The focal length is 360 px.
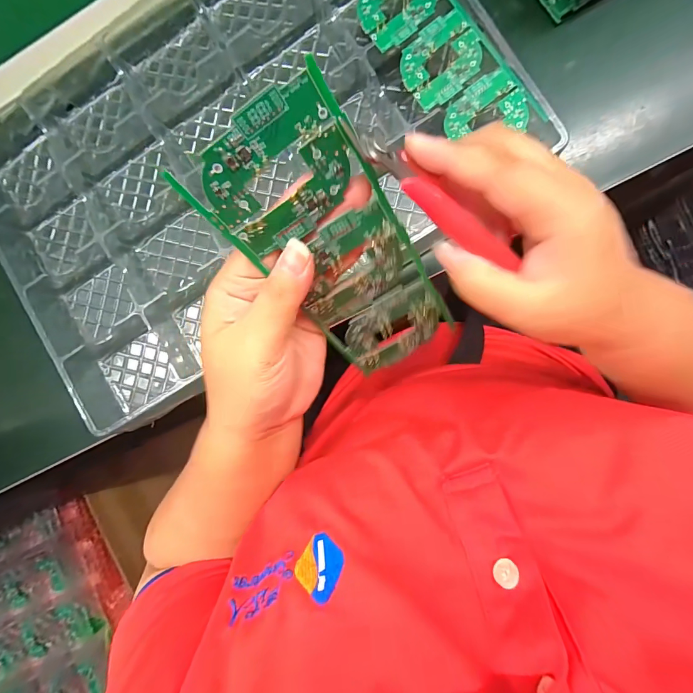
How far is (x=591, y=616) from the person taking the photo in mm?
146

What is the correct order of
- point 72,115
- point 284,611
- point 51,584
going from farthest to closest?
point 51,584, point 72,115, point 284,611

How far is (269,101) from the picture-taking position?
123 mm

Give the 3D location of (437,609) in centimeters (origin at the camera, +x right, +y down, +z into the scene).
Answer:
(4.0, 11.5, 16.6)

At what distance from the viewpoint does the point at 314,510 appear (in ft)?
0.692

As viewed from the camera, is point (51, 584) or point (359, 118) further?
point (51, 584)

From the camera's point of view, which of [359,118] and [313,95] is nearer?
[313,95]

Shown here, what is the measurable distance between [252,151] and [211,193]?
24mm

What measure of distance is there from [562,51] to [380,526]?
1.261 feet

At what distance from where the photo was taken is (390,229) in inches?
6.85

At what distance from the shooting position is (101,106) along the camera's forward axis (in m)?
0.334

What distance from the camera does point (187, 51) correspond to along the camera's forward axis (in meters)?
0.321

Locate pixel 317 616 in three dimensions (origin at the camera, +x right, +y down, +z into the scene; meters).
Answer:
(-0.014, 0.124, 0.174)

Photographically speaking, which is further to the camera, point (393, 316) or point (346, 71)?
point (346, 71)

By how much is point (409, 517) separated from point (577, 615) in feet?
0.249

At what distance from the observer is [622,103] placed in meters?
0.397

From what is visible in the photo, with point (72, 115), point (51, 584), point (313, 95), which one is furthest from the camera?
point (51, 584)

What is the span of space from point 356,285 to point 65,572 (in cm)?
73.6

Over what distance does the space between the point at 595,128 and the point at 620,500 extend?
0.453 meters

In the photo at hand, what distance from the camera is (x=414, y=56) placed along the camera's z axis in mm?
262

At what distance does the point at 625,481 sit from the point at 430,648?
113mm

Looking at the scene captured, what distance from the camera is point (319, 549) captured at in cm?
19.5

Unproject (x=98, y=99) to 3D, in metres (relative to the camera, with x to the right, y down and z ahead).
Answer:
(-0.241, -0.242, 0.334)
